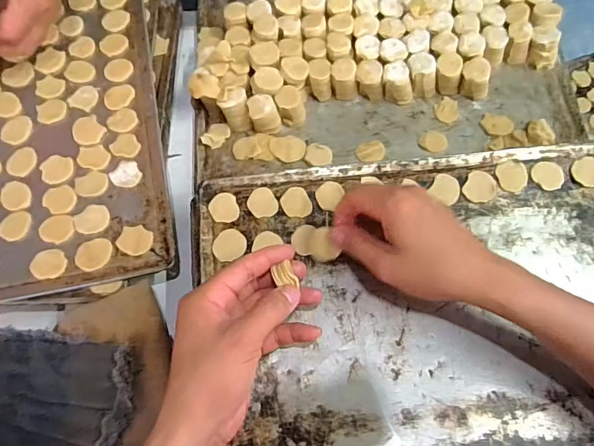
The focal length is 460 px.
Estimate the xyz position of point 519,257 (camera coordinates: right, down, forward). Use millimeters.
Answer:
(213, 33, 427)

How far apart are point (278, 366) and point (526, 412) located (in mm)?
211

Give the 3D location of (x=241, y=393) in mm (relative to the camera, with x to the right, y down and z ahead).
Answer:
(-37, 117, 311)

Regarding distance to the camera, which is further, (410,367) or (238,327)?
(410,367)

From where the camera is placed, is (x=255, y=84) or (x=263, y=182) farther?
(x=255, y=84)

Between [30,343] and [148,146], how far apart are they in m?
0.221

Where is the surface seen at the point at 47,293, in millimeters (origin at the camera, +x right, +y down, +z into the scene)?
(-232, 68, 446)

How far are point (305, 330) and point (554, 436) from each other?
0.732 ft

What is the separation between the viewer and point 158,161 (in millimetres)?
494

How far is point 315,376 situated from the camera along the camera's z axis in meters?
0.384

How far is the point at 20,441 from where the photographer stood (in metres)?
0.394

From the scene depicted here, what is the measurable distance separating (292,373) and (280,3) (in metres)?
0.440

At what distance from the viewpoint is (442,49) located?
0.556 meters

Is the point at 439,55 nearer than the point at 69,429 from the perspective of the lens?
No

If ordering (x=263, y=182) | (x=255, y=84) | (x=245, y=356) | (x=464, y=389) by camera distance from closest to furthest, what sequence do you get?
(x=245, y=356) < (x=464, y=389) < (x=263, y=182) < (x=255, y=84)

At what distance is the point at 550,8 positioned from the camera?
1.840 ft

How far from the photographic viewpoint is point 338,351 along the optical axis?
0.393 m

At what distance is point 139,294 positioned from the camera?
1.383ft

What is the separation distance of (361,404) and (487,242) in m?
0.193

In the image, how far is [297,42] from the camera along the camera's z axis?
572 millimetres

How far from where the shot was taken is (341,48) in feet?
1.860

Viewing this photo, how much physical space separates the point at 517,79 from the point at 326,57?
0.775 ft

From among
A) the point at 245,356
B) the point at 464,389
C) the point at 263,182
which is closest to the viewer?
the point at 245,356
